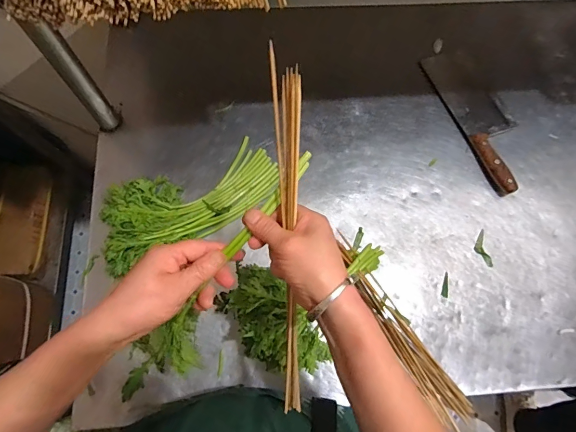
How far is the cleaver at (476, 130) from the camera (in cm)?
68.0
